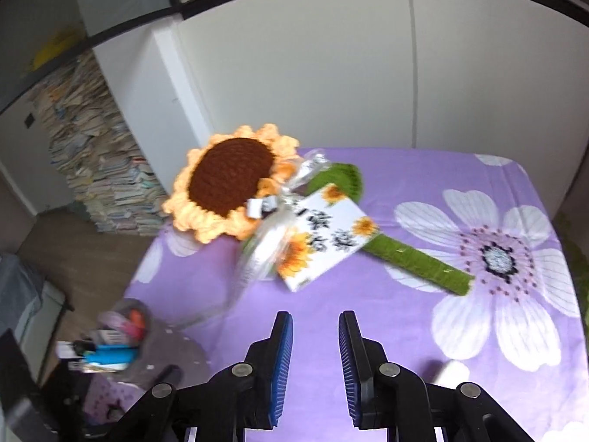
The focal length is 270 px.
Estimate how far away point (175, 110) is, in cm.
54.5
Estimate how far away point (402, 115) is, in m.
0.549
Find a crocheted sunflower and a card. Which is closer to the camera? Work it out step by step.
Crocheted sunflower: at (243, 164), depth ≈ 32.1 cm
Card: at (332, 227), depth ≈ 28.5 cm
Depths: 28.5 < 32.1
Answer: card
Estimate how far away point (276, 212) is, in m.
0.280
